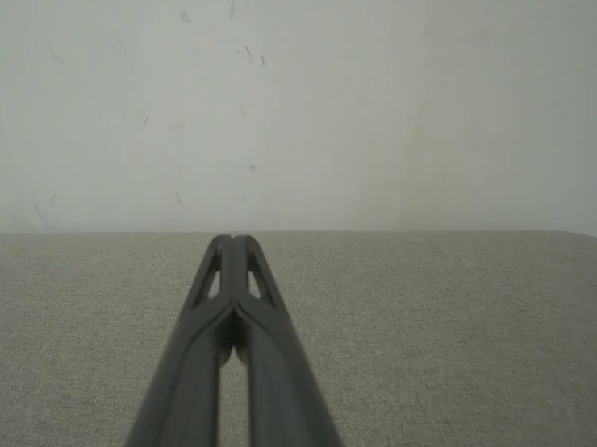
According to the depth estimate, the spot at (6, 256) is 43.6cm from the camera.
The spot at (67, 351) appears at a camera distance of 29.8cm.
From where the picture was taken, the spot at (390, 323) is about 34.3cm away.
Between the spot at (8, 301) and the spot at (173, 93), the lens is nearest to the spot at (8, 301).
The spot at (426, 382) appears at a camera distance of 29.2cm.
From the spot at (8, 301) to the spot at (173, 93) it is 33.2cm.
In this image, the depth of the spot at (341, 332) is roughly 33.0cm.
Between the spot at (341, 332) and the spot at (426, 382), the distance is 6.8cm.
